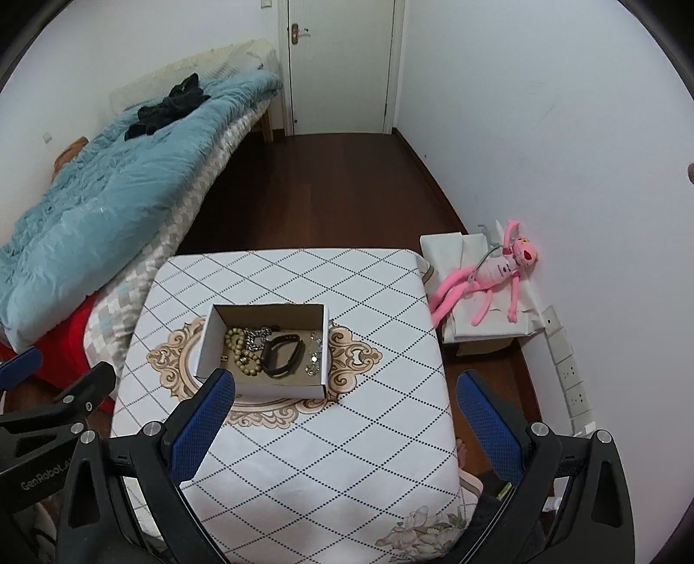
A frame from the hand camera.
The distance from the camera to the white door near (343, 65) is 148.4 centimeters.
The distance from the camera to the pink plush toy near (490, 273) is 76.7 centimeters.
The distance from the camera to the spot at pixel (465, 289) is 77.8 centimeters.
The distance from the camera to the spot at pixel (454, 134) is 107.4 centimeters.
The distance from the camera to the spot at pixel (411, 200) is 141.5 centimeters.
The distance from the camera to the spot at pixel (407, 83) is 146.3 centimeters.
